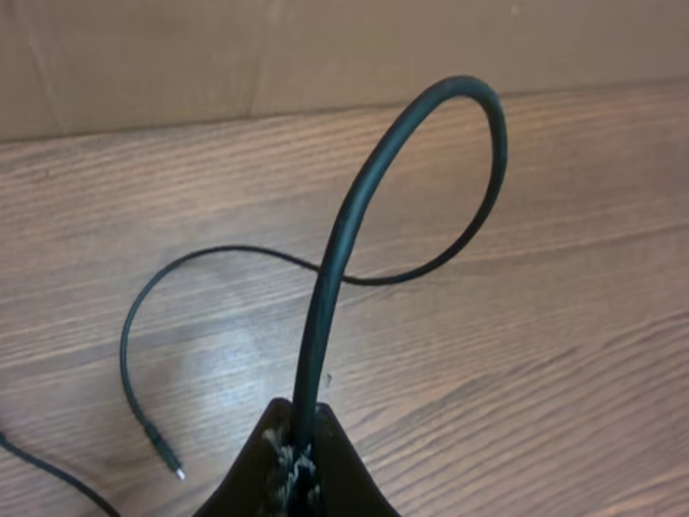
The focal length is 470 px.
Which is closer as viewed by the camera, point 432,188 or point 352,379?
point 352,379

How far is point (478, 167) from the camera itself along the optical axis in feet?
1.491

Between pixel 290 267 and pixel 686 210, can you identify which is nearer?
pixel 290 267

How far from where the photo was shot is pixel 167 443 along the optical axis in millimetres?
302

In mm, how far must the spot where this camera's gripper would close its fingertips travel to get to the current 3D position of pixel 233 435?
248

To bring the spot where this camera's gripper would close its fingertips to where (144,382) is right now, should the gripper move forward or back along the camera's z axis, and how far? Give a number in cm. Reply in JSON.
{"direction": "forward", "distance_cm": 21.3}

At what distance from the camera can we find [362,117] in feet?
1.411

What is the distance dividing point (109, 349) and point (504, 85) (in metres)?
0.429

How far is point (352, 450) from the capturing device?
0.072 m

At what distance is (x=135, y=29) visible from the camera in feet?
0.890

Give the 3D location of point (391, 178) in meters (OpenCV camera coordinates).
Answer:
(0.040, -0.071, 0.420)

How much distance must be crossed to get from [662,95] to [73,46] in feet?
2.030

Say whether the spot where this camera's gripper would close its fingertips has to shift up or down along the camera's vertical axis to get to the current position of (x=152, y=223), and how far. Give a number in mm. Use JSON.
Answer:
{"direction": "up", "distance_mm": 60}

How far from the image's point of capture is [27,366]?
0.288m

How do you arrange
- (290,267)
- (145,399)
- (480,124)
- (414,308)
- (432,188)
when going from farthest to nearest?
(480,124) > (432,188) > (414,308) > (290,267) > (145,399)

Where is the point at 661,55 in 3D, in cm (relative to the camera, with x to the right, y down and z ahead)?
(33.2, -21.4, 51.6)

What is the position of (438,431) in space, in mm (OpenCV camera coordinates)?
(71, 133, 365)

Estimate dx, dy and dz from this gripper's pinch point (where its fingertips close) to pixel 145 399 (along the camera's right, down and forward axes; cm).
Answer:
(-12.6, 6.2, 21.1)

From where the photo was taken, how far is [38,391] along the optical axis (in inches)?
11.26

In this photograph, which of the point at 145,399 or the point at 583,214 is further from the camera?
the point at 583,214

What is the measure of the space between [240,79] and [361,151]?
4.90 inches

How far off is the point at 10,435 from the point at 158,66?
258 millimetres

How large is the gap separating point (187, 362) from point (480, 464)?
0.774 feet

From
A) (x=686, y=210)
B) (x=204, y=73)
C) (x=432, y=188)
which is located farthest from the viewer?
(x=686, y=210)

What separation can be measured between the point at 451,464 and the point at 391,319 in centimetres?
11.8

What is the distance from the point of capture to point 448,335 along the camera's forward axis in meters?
0.392

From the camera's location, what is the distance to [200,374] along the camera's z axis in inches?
12.65
